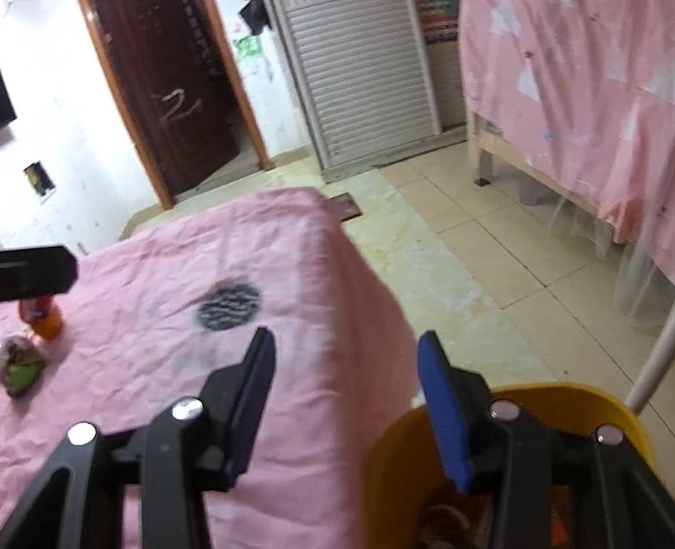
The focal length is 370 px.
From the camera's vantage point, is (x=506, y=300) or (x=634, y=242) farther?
(x=506, y=300)

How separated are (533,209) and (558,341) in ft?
2.316

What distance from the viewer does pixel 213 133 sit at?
2777mm

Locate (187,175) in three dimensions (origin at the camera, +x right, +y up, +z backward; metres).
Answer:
(-1.175, 0.762, -2.648)

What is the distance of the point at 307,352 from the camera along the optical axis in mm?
205

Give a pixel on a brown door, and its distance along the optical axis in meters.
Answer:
(166, 78), 2.285 meters

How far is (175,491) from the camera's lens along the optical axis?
0.054 metres

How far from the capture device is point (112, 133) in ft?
7.029

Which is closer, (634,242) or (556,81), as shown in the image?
(634,242)

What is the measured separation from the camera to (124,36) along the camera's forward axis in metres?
1.882

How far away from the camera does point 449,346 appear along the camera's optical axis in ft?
3.498

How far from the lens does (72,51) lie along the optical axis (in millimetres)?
1697

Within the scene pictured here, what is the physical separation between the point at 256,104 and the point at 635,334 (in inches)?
97.90

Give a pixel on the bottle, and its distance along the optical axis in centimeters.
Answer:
[39,318], 27.0 centimeters

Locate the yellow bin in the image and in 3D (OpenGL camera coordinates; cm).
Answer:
(568,400), at (18.4, -10.4, -24.3)

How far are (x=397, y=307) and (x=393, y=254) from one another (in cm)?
107.8

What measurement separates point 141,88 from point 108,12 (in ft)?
2.189

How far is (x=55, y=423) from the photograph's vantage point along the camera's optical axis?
19.8 cm

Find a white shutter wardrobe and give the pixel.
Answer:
[352, 24]

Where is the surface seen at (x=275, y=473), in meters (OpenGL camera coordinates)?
(-0.028, -0.091, -0.149)

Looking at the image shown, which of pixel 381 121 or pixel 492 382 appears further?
pixel 381 121
